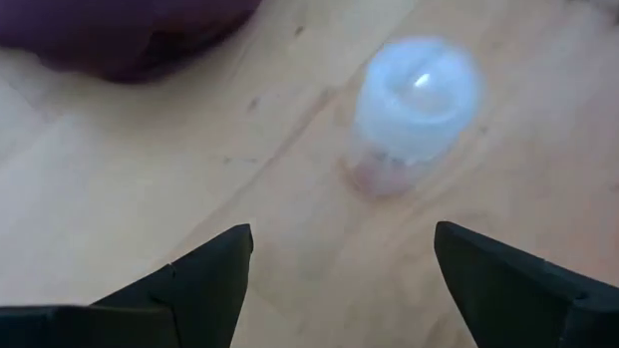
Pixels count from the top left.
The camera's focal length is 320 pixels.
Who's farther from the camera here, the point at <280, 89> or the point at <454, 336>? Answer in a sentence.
Checking the point at <280, 89> against the point at <454, 336>, the farther from the camera turns out to be the point at <280, 89>.

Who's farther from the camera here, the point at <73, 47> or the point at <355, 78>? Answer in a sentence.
Checking the point at <73, 47> against the point at <355, 78>, the farther from the camera turns out to be the point at <355, 78>.

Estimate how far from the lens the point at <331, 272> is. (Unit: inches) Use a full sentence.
The camera's distance to the point at <331, 272> comes out to 5 inches.

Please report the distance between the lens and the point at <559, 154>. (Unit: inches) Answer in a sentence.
The range from the camera to the point at <559, 154> is 6 inches.

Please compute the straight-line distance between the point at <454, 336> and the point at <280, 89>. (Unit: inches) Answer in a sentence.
The segment joining the point at <454, 336> and the point at <280, 89> has a length of 5 inches.

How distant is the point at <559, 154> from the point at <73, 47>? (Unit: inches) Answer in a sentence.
The distance separating the point at <73, 47> and the point at <559, 154> is roughly 8 inches.

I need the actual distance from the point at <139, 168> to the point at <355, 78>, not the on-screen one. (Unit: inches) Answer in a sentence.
The distance from the point at <139, 168> to the point at <355, 78> is 4 inches.

